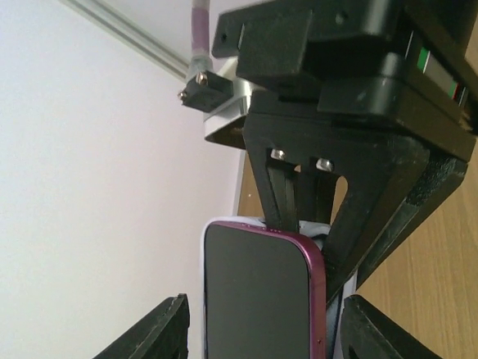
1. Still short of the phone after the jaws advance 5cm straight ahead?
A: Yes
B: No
B
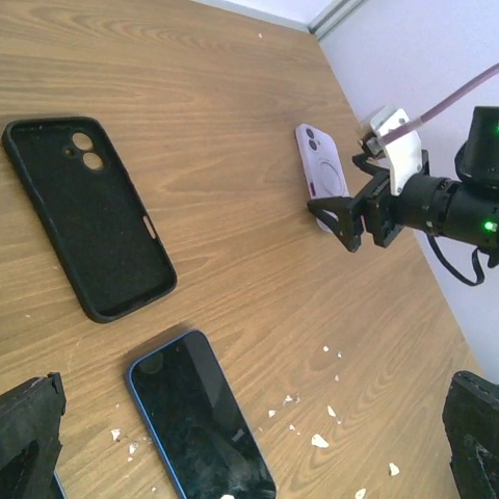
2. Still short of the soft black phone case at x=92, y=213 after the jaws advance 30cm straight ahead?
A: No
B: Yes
A
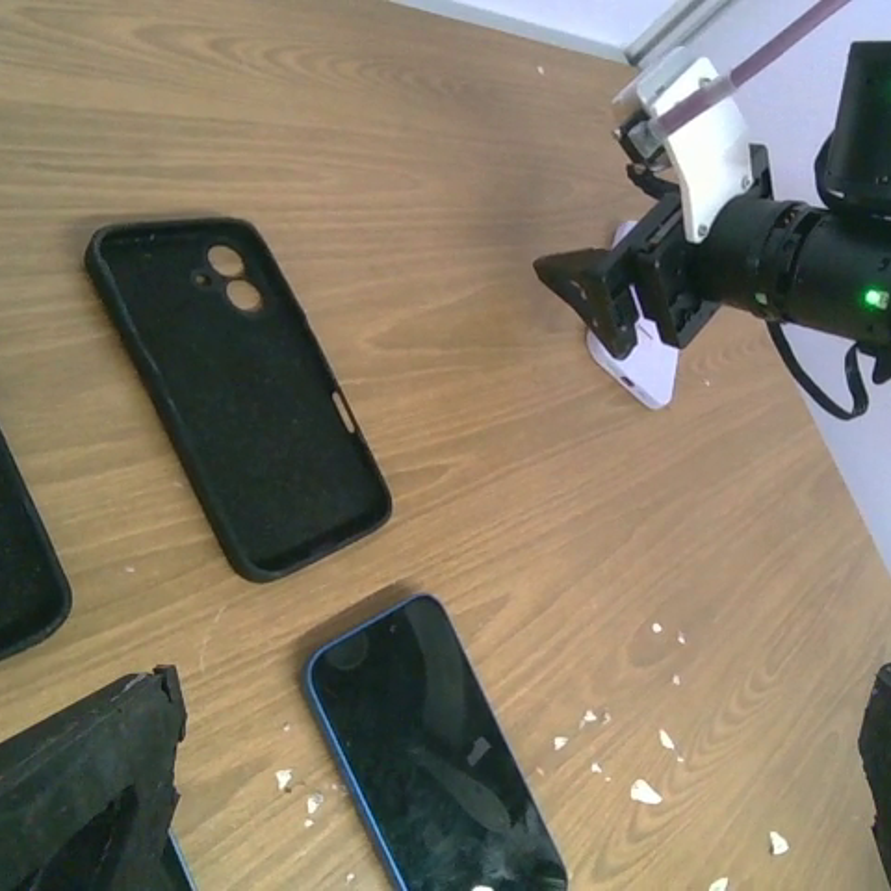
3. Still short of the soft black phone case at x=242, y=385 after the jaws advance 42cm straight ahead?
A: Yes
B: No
B
